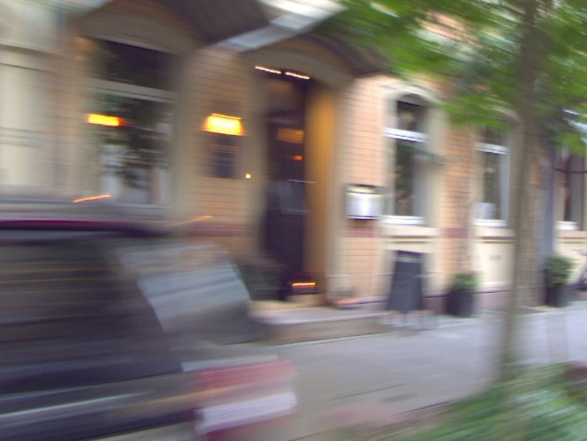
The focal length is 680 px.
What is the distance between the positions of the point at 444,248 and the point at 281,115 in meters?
3.79

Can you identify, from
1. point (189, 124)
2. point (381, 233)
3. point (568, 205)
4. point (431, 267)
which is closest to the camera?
point (189, 124)

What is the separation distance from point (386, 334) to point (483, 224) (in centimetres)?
407

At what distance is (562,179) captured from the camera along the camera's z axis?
1260cm

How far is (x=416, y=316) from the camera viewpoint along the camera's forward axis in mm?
9462

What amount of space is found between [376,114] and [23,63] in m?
4.81

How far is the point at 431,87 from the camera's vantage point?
10.0 metres

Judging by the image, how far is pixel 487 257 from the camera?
1110 centimetres

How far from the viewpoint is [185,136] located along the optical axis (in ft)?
23.8

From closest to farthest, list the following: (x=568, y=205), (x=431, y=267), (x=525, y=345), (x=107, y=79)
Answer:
(x=107, y=79) → (x=525, y=345) → (x=431, y=267) → (x=568, y=205)

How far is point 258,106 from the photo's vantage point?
7.93 m

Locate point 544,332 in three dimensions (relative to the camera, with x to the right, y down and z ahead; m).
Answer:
(3.22, 1.38, 8.85)

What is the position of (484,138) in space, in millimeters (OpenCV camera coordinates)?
(3085, -1271, 11143)

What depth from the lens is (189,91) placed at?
728 centimetres

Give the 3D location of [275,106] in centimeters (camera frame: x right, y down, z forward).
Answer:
(-23, -138, 854)

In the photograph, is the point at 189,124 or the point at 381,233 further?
the point at 381,233

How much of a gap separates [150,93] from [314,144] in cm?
262

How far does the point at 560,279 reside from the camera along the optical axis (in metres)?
11.7

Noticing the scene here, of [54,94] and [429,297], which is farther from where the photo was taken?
[429,297]

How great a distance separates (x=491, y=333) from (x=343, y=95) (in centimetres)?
343

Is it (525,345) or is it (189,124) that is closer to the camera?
(189,124)

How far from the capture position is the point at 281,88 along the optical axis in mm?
8833

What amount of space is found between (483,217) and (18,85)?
25.5 ft
